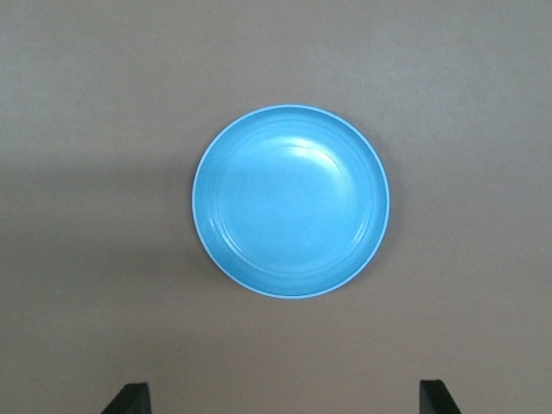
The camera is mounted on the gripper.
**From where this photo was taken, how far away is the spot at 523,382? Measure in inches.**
19.4 in.

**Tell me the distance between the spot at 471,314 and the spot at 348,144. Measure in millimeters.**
233 mm.

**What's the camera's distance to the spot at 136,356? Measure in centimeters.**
52.9 cm.

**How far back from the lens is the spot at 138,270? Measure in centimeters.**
51.0 cm.

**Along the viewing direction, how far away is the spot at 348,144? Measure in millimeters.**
454 mm.

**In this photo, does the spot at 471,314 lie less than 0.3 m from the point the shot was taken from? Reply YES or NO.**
NO.

